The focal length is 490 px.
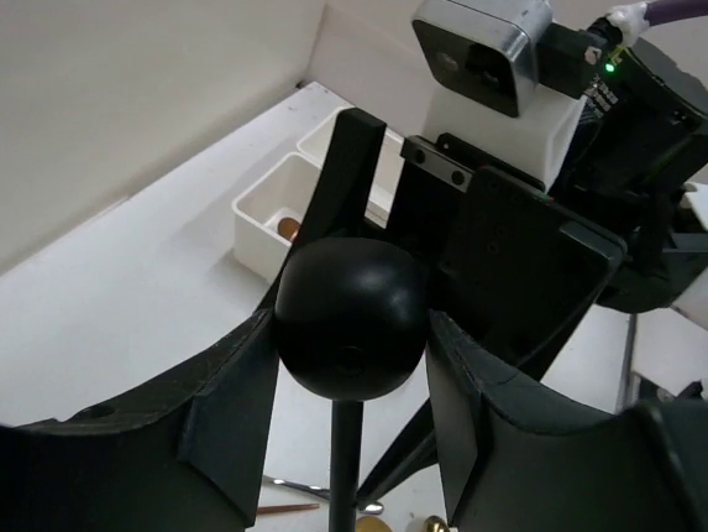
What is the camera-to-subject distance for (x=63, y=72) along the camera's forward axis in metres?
0.430

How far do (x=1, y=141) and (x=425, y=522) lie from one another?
52.6 cm

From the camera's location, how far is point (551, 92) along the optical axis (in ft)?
0.547

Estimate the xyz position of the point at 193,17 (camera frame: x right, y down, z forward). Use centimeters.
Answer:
(-17.7, -27.3, 53.6)

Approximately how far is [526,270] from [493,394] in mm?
103

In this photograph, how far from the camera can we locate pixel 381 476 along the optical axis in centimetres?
17.1

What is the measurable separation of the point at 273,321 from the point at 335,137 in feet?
0.312

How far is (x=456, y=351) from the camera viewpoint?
104mm

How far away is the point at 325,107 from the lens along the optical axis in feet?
2.846

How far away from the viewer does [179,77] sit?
581mm

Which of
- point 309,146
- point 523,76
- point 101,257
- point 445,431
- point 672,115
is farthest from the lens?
point 309,146

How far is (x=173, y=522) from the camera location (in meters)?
0.071

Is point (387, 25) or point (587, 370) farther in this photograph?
point (387, 25)

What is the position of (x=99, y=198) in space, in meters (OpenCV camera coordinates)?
(-0.305, -0.081, 0.586)

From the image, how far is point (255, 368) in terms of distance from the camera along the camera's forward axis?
11.6 centimetres

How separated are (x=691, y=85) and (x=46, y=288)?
57.4cm

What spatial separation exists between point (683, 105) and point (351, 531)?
20.9 cm

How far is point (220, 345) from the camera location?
112 millimetres

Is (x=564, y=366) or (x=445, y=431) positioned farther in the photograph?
(x=564, y=366)

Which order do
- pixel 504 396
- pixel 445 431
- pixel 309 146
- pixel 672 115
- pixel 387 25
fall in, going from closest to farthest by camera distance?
1. pixel 504 396
2. pixel 445 431
3. pixel 672 115
4. pixel 309 146
5. pixel 387 25

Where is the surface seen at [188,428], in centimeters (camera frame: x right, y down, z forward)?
(-2.6, 2.5, 7.5)

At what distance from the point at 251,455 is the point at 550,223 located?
12.2 centimetres

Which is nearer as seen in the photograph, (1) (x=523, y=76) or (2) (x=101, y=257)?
(1) (x=523, y=76)
